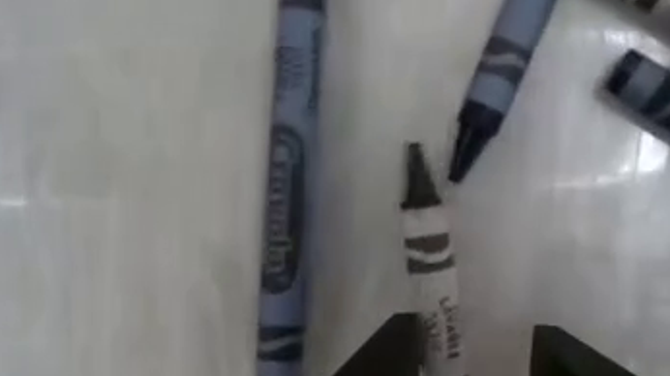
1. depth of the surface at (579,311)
About 10.3 centimetres.
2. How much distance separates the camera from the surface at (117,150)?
About 11.9 centimetres.
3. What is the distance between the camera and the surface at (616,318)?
About 10.2 centimetres.
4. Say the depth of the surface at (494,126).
About 10.3 centimetres.
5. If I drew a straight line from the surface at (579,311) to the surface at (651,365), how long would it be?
About 1.6 centimetres.
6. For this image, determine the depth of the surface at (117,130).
About 11.9 centimetres.
